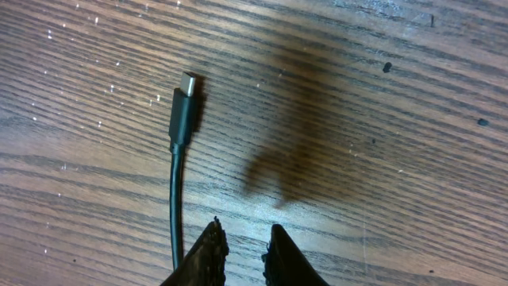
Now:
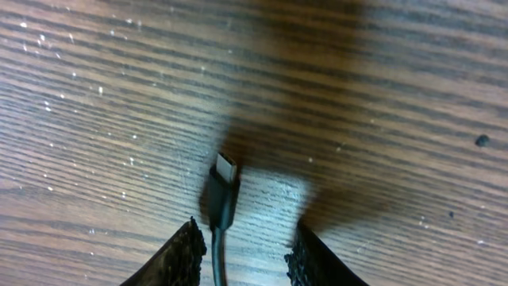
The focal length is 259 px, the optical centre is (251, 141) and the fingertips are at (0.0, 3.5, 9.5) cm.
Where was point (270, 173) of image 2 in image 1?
[225, 99]
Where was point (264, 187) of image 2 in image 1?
[220, 113]
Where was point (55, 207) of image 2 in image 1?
[34, 140]
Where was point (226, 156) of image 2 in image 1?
[188, 72]
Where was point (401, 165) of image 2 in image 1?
[329, 91]
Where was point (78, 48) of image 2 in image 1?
out of view
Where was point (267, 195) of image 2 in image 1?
[222, 121]
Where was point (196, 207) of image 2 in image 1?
[161, 137]
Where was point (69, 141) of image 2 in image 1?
[61, 69]
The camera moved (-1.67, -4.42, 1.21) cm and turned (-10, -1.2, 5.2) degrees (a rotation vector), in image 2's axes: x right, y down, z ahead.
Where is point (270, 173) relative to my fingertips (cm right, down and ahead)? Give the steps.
Same point in image 1: (225, 99)
Lens distortion: small
Corrected for the turn = (225, 99) rotated by (10, 1.2, -5.2) degrees = (223, 53)
Disparity in y = 53 - 173 = -120 px
Pixels from centre = 53 - 141 = -88 px
Depth = (focal length × move down - pixels from centre × move ahead) / disparity = (259 × (-4.42) - (-88) × 1.21) / (-120) = (-1144.78 - (-106.48)) / (-120) = -1038.3 / (-120) = 8.7 cm
Right of the camera = (x - centre x) × depth / focal length = (270 - 251) × 8.7 / 259 = 0.6 cm
Down from the camera = (y - centre y) × depth / focal length = (173 - 141) × 8.7 / 259 = 1.1 cm
Offset = (right, down, depth) - fingertips = (0.6, 1.1, 8.7) - (0.0, 3.5, 9.5) = (0.6, -2.4, -0.8) cm
Would closing now pinch that exact spot? no
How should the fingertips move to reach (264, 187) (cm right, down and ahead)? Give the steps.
Same point in image 1: (220, 113)
Lens distortion: small
Corrected for the turn = (220, 113) rotated by (10, 1.2, -5.2) degrees = (220, 69)
Disparity in y = 69 - 187 = -118 px
Pixels from centre = 69 - 141 = -72 px
Depth = (focal length × move down - pixels from centre × move ahead) / disparity = (259 × (-4.42) - (-72) × 1.21) / (-118) = (-1144.78 - (-87.12)) / (-118) = -1057.66 / (-118) = 9.0 cm
Right of the camera = (x - centre x) × depth / focal length = (264 - 251) × 9.0 / 259 = 0.5 cm
Down from the camera = (y - centre y) × depth / focal length = (187 - 141) × 9.0 / 259 = 1.6 cm
Offset = (right, down, depth) - fingertips = (0.5, 1.6, 9.0) - (0.0, 3.5, 9.5) = (0.5, -1.9, -0.5) cm
Would closing now pinch that exact spot? no
